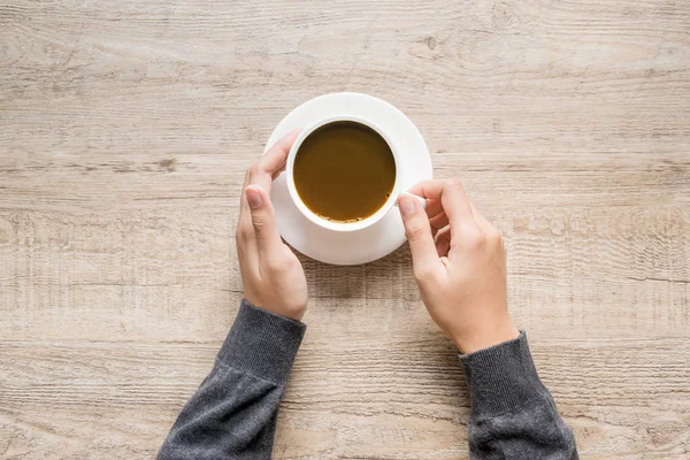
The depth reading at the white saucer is 88 centimetres.
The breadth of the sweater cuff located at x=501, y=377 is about 6 centimetres.
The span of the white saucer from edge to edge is 15 centimetres.
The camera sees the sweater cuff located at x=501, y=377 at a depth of 88 centimetres.
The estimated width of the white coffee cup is 10 centimetres.
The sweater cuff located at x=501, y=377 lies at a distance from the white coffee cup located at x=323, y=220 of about 21 centimetres.
